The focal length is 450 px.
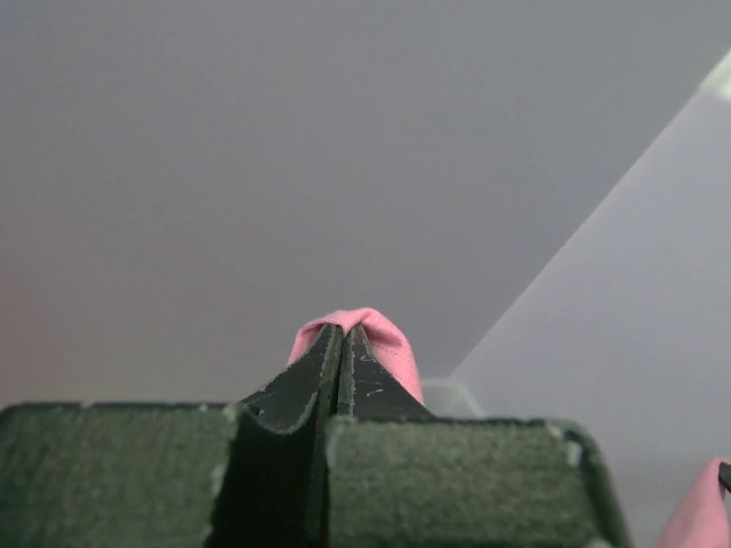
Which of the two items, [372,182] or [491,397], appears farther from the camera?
[491,397]

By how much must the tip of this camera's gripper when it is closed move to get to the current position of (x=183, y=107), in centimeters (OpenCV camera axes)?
(-17.3, -18.5, 29.0)

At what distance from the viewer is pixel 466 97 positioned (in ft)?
1.89

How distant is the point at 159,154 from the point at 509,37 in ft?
1.43

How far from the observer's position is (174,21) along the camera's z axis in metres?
0.39

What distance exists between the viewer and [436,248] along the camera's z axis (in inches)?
29.72

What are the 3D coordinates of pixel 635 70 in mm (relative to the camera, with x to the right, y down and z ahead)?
(416, -317, 677)

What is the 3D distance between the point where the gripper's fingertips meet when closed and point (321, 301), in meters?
0.57

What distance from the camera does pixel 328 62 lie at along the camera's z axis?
18.58 inches

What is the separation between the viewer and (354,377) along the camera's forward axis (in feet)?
0.31

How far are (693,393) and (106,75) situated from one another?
36.62 inches

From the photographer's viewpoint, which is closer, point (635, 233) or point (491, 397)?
point (635, 233)

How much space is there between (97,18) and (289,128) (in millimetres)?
198

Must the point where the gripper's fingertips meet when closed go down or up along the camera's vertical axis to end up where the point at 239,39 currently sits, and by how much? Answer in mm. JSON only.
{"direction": "up", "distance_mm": 244}

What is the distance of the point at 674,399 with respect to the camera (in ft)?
2.48

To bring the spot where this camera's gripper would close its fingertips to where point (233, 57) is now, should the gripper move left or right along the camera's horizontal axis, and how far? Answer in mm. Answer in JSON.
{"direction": "left", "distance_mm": 120}

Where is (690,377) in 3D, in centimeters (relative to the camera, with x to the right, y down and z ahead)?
(54.9, 16.9, 74.3)

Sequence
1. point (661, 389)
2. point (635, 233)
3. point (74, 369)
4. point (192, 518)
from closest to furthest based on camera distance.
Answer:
point (192, 518) → point (74, 369) → point (661, 389) → point (635, 233)

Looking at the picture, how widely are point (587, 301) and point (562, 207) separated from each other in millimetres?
201

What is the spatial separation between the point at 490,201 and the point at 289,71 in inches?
16.00

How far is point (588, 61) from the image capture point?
62.5 cm

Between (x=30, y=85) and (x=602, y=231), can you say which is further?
(x=602, y=231)

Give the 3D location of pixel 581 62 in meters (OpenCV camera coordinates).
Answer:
(0.306, -0.301, 0.620)

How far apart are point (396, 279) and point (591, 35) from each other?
1.458 feet

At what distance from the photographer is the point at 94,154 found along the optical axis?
1.416 feet

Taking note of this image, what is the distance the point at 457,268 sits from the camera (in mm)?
818

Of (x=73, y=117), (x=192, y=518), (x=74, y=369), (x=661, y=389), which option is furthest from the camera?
(x=661, y=389)
